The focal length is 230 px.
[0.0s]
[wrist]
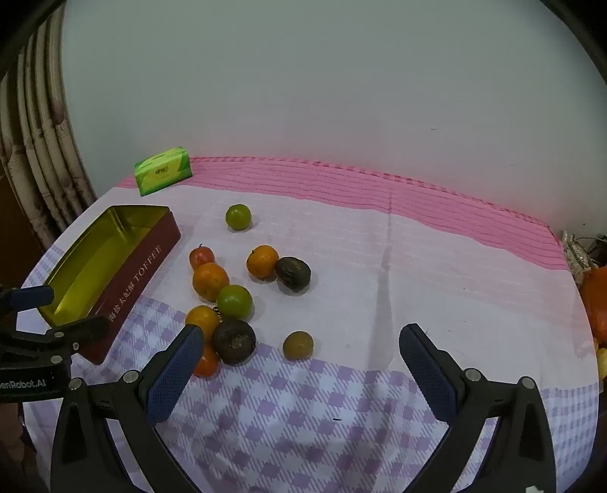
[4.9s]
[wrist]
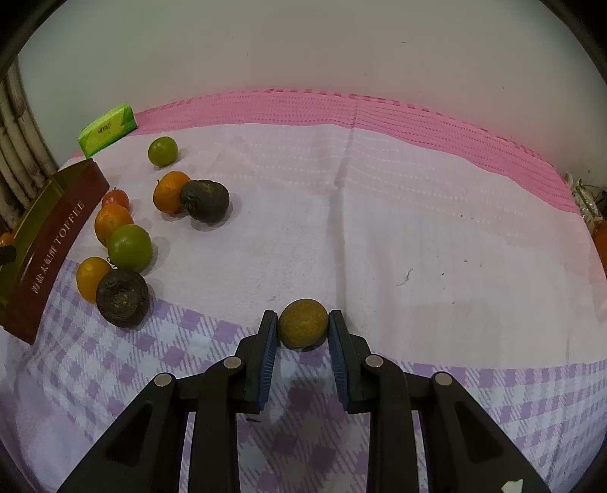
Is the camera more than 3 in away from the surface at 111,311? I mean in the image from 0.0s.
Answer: yes
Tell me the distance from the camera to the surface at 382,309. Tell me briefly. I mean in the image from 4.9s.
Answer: It's 5.0 in away.
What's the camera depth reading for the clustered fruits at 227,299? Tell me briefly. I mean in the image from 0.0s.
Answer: Looks like 8.1 in.
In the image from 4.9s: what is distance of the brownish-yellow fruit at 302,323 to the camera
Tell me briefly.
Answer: Its depth is about 4.3 in.
